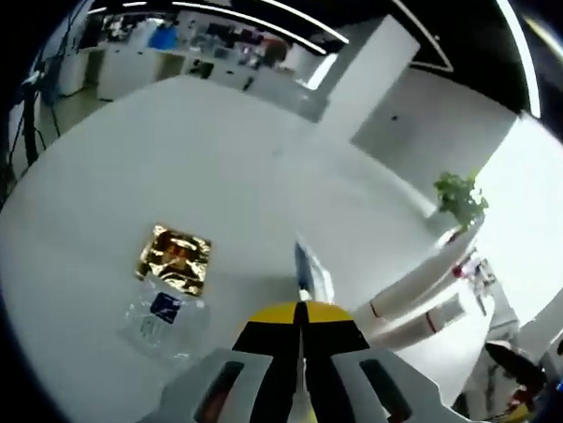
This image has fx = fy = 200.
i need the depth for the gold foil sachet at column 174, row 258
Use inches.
Approx. 6.3 inches.
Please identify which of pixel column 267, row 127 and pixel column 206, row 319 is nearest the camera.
Pixel column 206, row 319.
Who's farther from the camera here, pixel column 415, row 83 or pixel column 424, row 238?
Pixel column 415, row 83.
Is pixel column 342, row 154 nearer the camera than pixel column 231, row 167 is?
No.
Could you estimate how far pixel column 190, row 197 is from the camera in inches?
Approx. 8.8 inches.
